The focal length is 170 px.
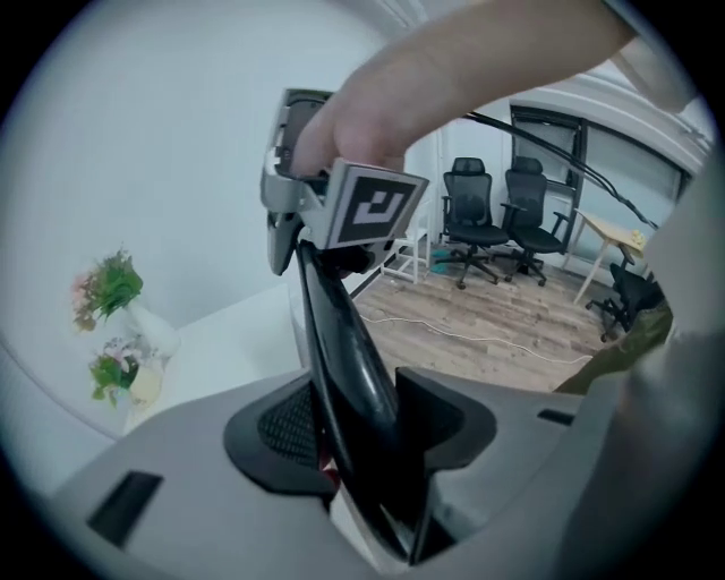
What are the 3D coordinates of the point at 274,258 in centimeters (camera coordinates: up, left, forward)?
(3.3, 9.9, 18.6)

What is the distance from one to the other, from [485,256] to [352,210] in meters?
2.08

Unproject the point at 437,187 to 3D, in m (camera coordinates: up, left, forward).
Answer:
(1.169, -0.914, 1.734)

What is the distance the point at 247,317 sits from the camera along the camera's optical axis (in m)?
0.42

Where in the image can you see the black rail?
(344,363)

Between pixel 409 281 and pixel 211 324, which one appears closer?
pixel 211 324

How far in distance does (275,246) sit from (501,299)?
172.8 cm

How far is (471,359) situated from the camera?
932 mm

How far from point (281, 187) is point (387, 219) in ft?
0.26

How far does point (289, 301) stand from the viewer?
1.461 feet

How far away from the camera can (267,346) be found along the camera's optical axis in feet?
1.09

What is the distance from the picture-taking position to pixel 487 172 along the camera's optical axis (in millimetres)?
1405

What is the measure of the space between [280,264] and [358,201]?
0.14 m

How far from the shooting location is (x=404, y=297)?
58.11 inches

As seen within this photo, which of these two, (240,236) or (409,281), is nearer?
(240,236)

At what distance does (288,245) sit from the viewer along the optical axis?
173 millimetres

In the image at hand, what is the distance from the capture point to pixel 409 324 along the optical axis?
1.24 m

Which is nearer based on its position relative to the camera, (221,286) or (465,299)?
(221,286)
